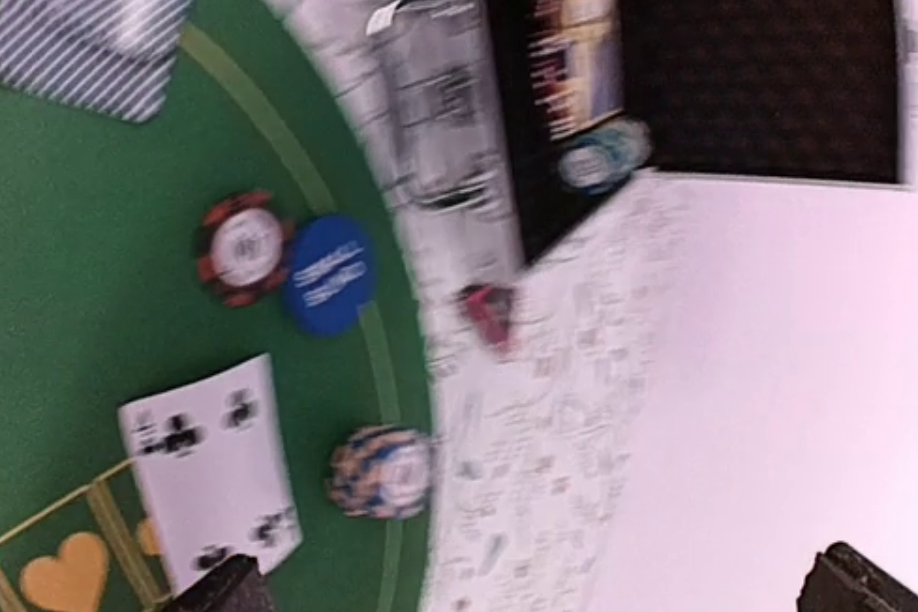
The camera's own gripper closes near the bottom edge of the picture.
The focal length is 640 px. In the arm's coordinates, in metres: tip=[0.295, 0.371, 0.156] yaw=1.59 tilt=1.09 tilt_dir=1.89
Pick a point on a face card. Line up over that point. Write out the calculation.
Face card: at (203, 440)
Spot straight below the gripper: (104, 405)
Gap right in the image: about 0.033 m
Gap up in the image: about -0.022 m
Image right, in the arm's axes = (cos(yaw), sin(yaw)) = (cos(1.59), sin(1.59)) = (-0.019, 1.000)
Image up, in the arm's axes = (-sin(yaw), cos(yaw)) = (-1.000, -0.019)
Move = gap right * image right + gap up * image up = 0.033 * (-0.019, 1.000) + (-0.022) * (-1.000, -0.019) = (0.021, 0.033) m
Target = tip + move = (0.295, 0.371) + (0.021, 0.033) = (0.316, 0.404) m
Length of the move = sqrt(0.021^2 + 0.033^2) = 0.039 m
Lined up to begin with (within 0.02 m)? 0.039 >= 0.02, so no
